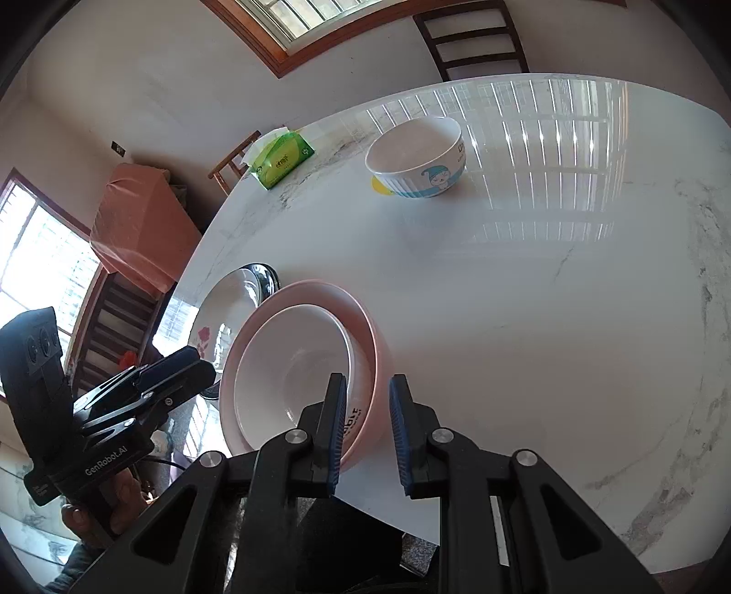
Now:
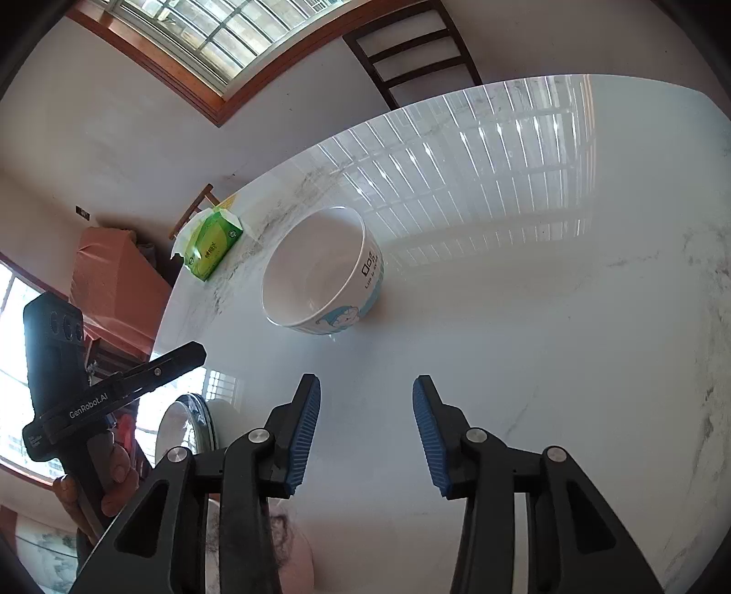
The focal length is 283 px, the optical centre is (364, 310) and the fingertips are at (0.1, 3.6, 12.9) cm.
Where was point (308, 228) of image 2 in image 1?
[406, 129]
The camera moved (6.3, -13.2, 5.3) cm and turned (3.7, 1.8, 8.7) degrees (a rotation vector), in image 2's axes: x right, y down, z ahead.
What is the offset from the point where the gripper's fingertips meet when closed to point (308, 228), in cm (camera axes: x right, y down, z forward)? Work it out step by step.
Match in image 1: (406, 129)
Lens distortion: too large to triangulate
Estimated depth ≈ 26.0 cm
Right of the camera ≈ -5.3 cm
Down from the camera ≈ -7.9 cm
Offset = (right, down, depth) − fingertips = (-5.3, -7.9, 26.0) − (0.1, 3.6, 12.9) = (-5.4, -11.5, 13.1) cm
Is that point where the fingertips would close? no
